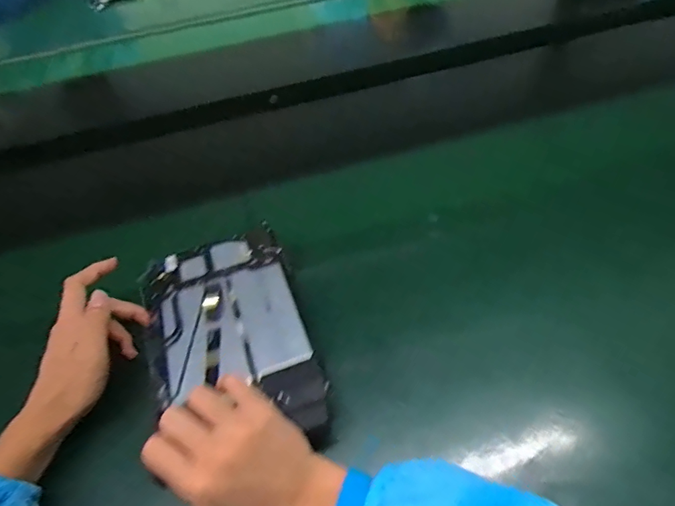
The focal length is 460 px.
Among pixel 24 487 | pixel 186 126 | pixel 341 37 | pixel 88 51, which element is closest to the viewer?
pixel 24 487

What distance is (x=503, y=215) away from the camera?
0.644 meters

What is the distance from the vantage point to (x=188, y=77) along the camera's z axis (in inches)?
31.04

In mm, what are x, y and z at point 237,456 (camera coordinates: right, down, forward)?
(-70, 143, 322)

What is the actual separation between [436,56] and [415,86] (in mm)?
65

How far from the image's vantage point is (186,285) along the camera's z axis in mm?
505

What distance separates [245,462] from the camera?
323 millimetres

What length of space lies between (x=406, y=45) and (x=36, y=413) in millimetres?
1364

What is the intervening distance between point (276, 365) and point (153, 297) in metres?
0.172

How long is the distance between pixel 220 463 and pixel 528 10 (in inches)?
56.54

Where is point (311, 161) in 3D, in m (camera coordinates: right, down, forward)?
(-0.048, -0.172, 0.862)

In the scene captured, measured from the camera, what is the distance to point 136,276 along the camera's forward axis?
0.523 m

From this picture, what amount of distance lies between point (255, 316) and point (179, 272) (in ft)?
0.393

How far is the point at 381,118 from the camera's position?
0.894m

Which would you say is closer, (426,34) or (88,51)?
(88,51)

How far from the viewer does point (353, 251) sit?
57.8 centimetres

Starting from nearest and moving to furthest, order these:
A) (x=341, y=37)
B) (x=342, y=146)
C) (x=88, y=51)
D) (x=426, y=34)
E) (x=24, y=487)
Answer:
(x=24, y=487)
(x=342, y=146)
(x=88, y=51)
(x=341, y=37)
(x=426, y=34)

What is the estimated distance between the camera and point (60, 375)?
1.352 feet

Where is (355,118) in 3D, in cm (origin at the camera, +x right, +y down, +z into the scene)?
(3.3, -25.5, 86.6)

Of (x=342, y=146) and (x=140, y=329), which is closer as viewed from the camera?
(x=140, y=329)

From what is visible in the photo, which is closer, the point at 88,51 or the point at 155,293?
the point at 155,293

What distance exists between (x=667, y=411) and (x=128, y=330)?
70.9 centimetres

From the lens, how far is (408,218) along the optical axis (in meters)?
0.599
